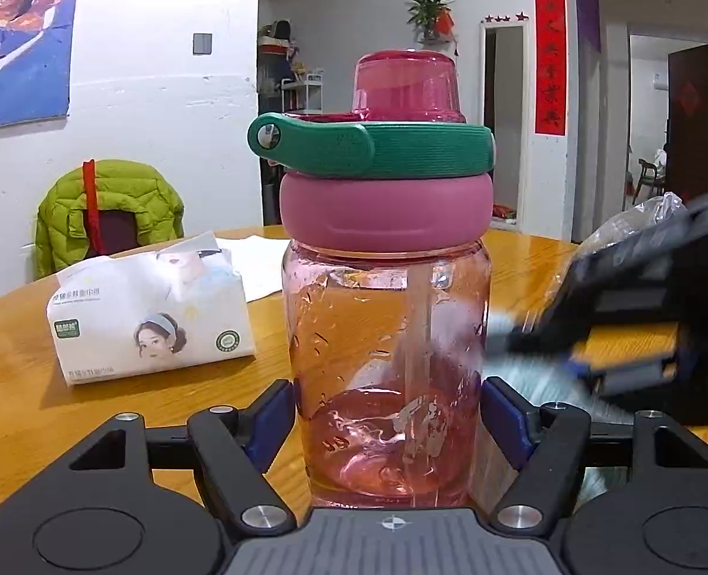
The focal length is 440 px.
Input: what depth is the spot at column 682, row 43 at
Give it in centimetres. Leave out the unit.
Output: 274.6
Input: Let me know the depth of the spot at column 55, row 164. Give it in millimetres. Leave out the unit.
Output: 1178
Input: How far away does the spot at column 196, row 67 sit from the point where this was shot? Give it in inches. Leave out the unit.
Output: 58.5
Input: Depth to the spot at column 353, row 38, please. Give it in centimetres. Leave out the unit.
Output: 311.0
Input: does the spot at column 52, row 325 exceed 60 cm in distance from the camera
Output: no
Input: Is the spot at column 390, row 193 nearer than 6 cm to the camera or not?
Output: no
